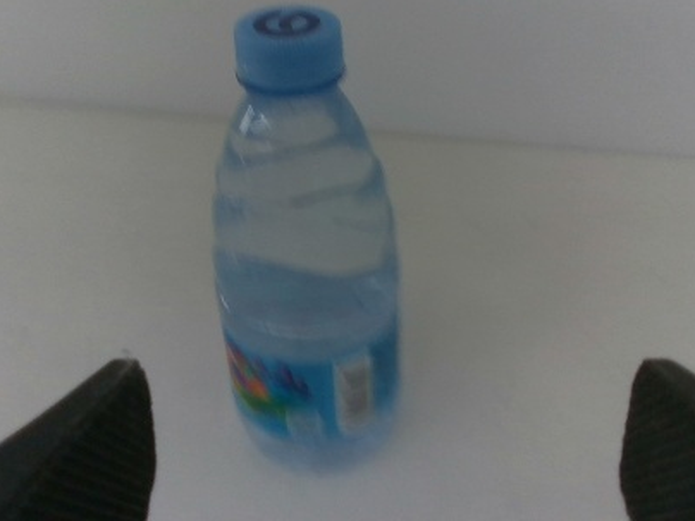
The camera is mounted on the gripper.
Please find the distance between the bottle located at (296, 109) and the gripper's fingertips.
a: 1 in
b: 2 in
c: 5 in
d: 3 in
c: 5 in
